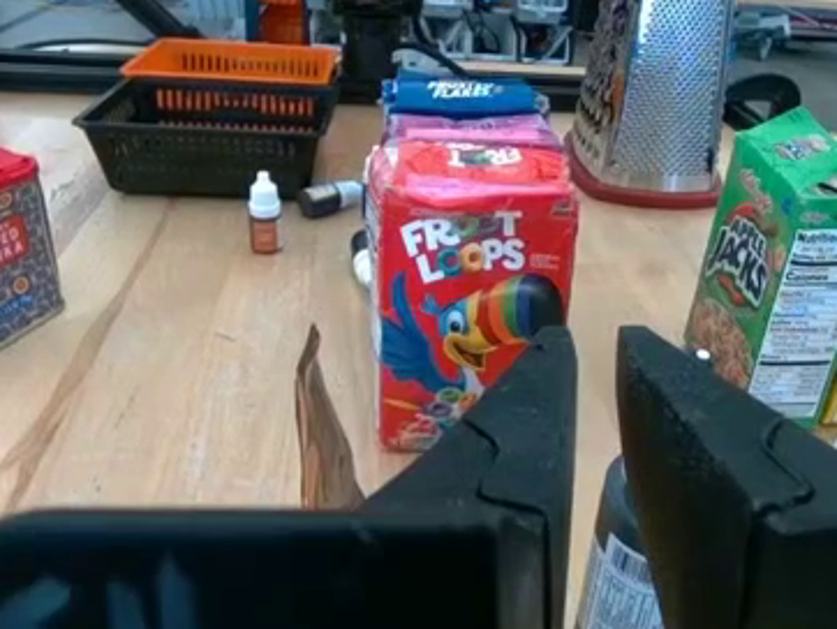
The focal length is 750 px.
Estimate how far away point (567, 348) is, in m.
0.096
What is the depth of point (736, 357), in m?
0.336
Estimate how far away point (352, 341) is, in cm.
38.0
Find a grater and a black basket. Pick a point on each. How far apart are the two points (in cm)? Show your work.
Grater: pixel (648, 112), depth ≈ 54.0 cm
Black basket: pixel (186, 139), depth ≈ 47.3 cm
Difference in the image plane ≈ 30.7 cm
Depth difference = 54.0 - 47.3 = 6.7 cm
Total distance = √(difference in the image plane² + depth difference²) = √(30.7² + 6.7²) = 31.4 cm
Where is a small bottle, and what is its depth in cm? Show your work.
Position in the image: (264, 209)
Edge pixels: (264, 172), (264, 253)
Apparent size = 253 - 172 = 81 px
True size ≈ 4.9 cm
Distance from the camera = focal length · true size / apparent size = 750 · 4.9 / 81 = 45.4 cm
